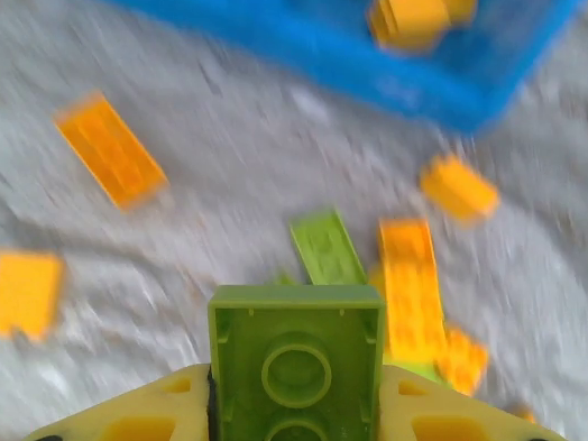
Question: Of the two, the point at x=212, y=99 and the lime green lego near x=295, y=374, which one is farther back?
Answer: the point at x=212, y=99

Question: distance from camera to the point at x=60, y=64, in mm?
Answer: 277 mm

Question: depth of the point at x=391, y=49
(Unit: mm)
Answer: 305 mm

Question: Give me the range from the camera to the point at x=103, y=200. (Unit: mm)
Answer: 260 mm

